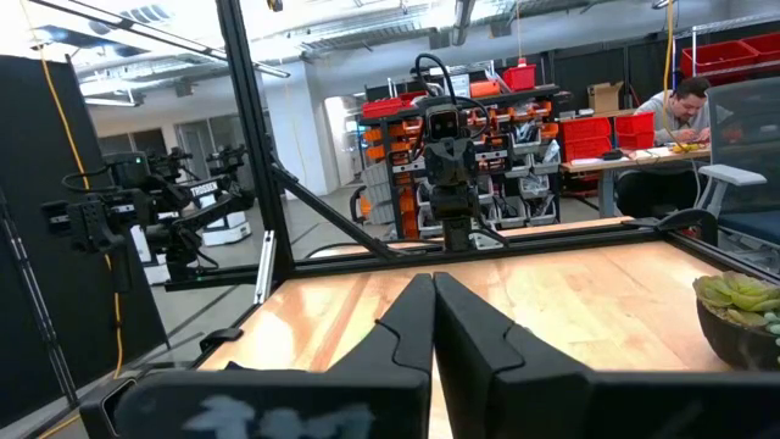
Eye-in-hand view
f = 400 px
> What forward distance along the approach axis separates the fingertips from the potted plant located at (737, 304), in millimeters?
Counting only the direction the gripper points, the potted plant located at (737, 304) is ahead of the jaw tips by 198mm.
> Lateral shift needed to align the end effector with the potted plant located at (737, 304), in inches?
Taken left-right from the claw, the potted plant located at (737, 304) is located 11.4in to the right.
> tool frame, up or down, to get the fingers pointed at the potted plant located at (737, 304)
To aim directly at the potted plant located at (737, 304), the end effector must shift, in its own frame, down.
